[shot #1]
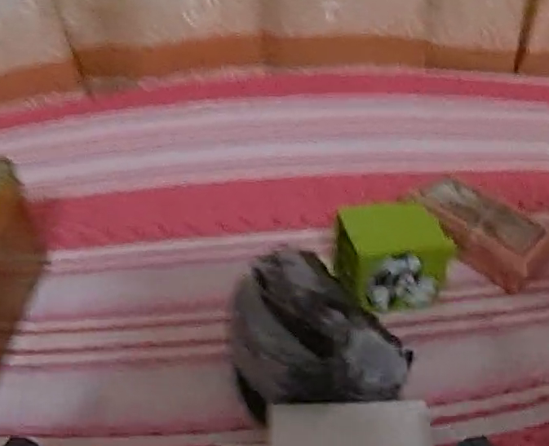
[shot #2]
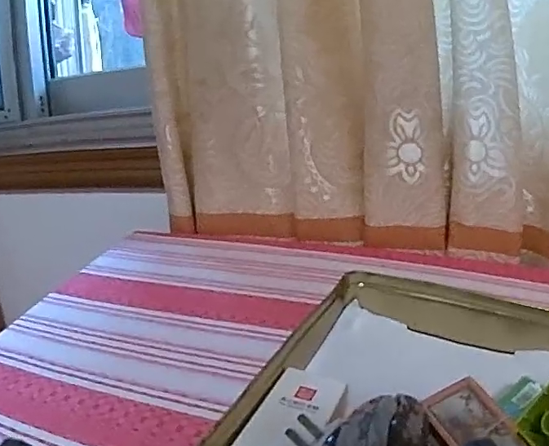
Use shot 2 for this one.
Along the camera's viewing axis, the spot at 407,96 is 19.4 in out.
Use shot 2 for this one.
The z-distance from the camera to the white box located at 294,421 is 10.1 in.
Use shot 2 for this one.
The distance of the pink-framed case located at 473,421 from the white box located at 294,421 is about 3.9 in.
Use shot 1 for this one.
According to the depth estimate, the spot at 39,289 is 8.1 in from the camera.
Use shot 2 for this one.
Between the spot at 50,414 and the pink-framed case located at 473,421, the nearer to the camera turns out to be the pink-framed case located at 473,421.
